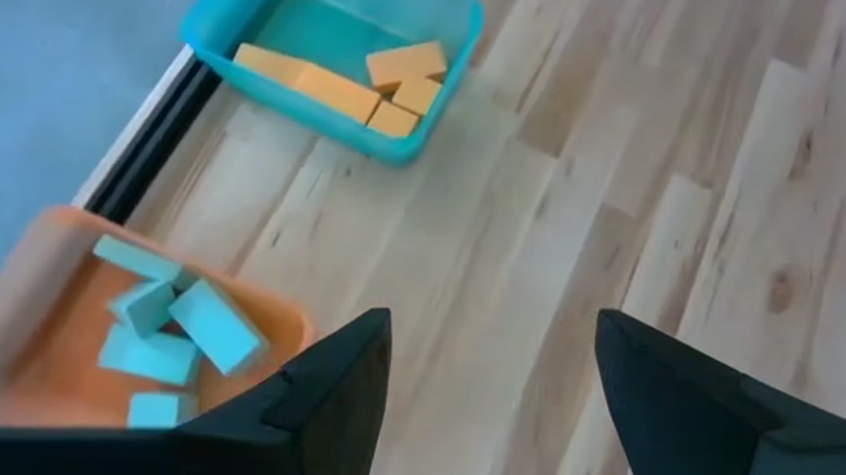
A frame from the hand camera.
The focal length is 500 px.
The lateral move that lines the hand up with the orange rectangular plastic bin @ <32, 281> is 28.1 cm left.
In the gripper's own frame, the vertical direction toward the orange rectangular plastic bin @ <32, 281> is down.
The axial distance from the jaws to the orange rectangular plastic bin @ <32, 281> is 18.9 cm.
